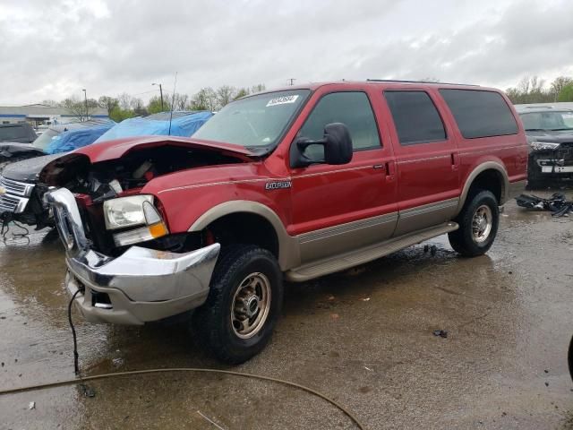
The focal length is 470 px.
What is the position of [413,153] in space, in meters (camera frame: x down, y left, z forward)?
(-0.60, -1.25, 4.66)

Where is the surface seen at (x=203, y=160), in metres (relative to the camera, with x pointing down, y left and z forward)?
(-0.40, 0.61, 3.51)

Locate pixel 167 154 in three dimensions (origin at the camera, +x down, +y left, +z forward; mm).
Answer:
(-438, 860, 3434)

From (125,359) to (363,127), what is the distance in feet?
9.14

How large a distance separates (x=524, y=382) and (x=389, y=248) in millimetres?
1798

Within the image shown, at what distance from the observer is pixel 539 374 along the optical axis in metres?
3.17

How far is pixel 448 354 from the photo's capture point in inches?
136

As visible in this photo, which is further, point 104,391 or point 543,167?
point 543,167

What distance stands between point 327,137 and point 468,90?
3017mm

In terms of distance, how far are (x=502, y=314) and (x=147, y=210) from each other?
3.14 m

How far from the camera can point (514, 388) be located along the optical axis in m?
3.01

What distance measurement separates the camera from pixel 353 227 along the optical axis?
4.15 meters

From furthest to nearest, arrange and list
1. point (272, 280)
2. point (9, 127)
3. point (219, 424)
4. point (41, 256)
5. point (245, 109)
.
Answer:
1. point (9, 127)
2. point (41, 256)
3. point (245, 109)
4. point (272, 280)
5. point (219, 424)

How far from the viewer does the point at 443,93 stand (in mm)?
5320

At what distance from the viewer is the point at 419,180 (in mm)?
4754

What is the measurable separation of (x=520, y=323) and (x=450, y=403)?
1456 mm

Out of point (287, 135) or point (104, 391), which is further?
point (287, 135)

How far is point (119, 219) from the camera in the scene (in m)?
2.95

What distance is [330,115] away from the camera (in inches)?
161

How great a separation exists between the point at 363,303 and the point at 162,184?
239cm

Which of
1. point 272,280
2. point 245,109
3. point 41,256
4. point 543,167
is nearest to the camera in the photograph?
point 272,280

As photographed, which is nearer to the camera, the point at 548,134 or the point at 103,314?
the point at 103,314

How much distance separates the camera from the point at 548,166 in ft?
34.7
